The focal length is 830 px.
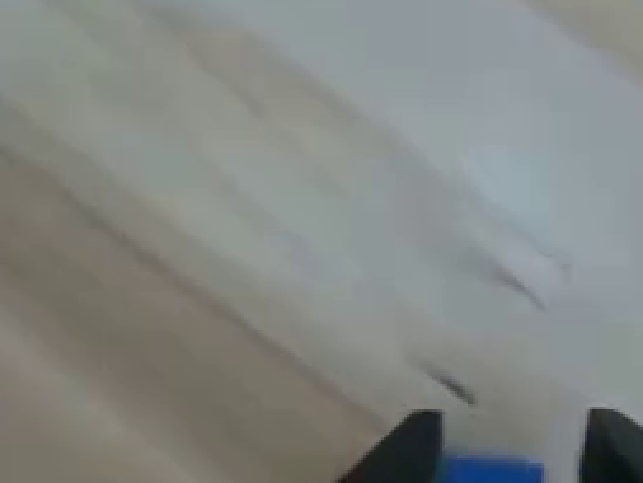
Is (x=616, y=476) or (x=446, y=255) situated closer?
(x=616, y=476)

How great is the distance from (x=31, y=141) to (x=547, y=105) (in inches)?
4.78

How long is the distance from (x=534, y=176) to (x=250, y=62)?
72 millimetres

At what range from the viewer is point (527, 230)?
184 millimetres

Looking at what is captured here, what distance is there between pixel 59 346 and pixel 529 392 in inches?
4.26

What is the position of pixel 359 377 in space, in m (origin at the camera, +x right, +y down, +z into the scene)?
(0.009, 0.031, 0.184)

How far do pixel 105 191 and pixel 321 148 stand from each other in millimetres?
52

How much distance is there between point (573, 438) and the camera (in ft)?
0.572

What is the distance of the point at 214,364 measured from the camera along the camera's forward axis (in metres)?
0.190

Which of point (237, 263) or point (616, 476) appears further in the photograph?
point (237, 263)

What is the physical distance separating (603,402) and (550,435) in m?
0.014

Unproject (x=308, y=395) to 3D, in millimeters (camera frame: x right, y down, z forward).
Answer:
(-2, 35, 186)

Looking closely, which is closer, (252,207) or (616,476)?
(616,476)

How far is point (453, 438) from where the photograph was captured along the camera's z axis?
7.04 inches

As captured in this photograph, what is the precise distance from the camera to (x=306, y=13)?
0.200 metres

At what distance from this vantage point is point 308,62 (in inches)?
7.81

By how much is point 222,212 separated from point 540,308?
76mm

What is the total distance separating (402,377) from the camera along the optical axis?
0.600 ft

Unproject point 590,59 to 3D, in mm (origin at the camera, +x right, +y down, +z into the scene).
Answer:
(63, -42, 188)

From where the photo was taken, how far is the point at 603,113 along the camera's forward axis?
185 millimetres

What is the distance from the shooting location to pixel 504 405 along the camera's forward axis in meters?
0.178
